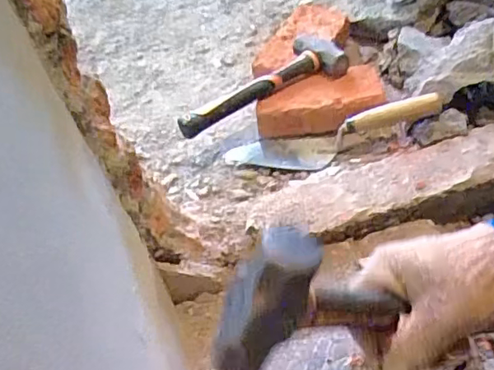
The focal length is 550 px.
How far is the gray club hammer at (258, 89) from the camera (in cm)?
86.7
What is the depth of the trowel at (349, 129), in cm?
82.1
